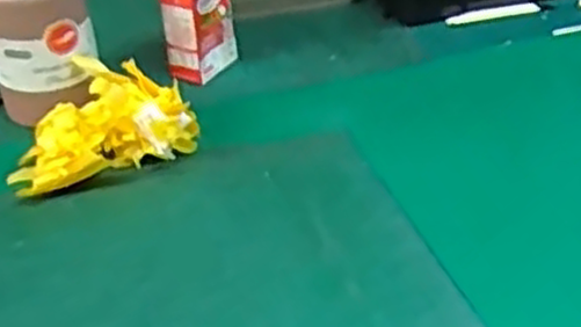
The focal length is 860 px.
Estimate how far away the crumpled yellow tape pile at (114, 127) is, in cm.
72.9
